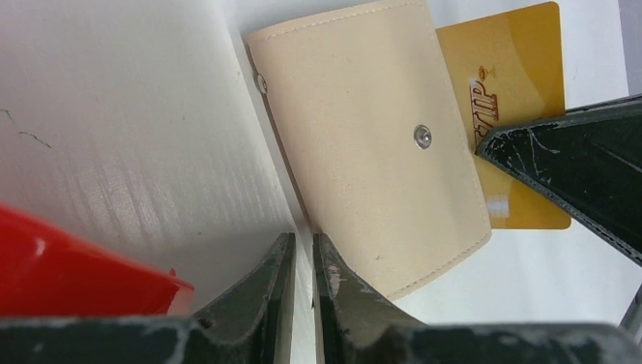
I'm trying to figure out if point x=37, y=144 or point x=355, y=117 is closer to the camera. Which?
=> That's point x=37, y=144.
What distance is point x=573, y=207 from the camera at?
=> Approximately 15.2 centimetres.
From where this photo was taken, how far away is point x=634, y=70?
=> The depth is 42.6 centimetres.
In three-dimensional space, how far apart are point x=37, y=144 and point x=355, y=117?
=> Estimated: 9.4 centimetres.
